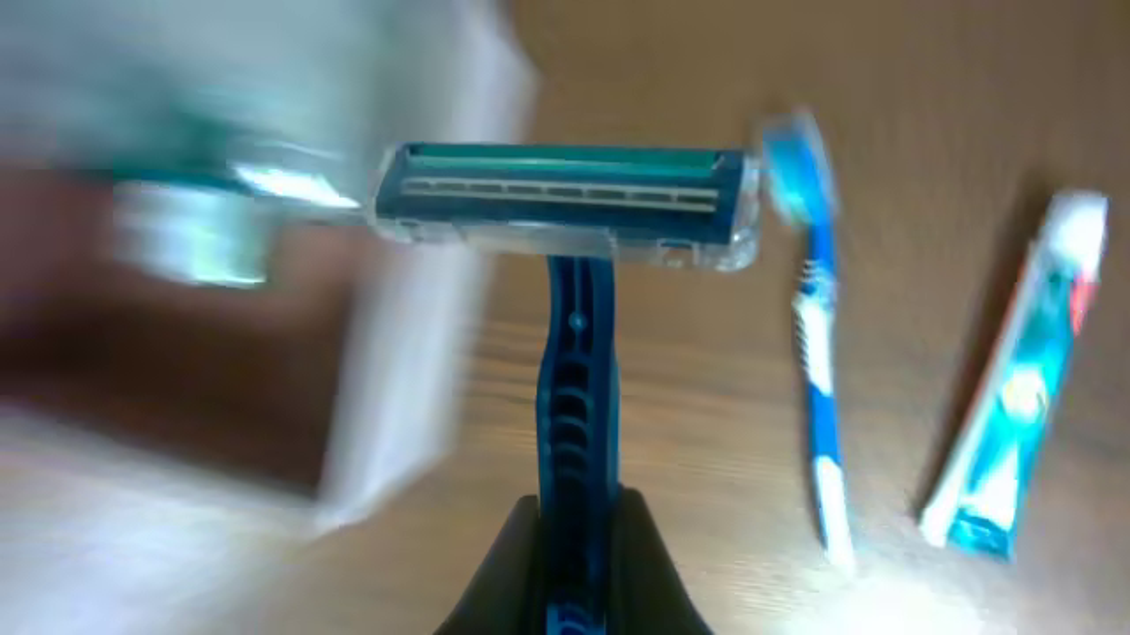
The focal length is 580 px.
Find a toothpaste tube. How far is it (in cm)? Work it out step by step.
Position in the image: (971, 514)
Opposite edges: (963, 546), (1075, 191)
Size in the image = sqrt((1075 - 963)^2 + (546 - 191)^2) = 372 px
Actual size: about 15.3 cm
Depth = focal length * actual size / size in the image = 580 * 15.3 / 372 = 23.9 cm
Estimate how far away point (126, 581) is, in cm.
30.1
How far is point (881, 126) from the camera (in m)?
0.237
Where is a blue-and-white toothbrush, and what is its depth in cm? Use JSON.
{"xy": [802, 187], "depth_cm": 24.1}
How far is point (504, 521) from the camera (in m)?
0.270
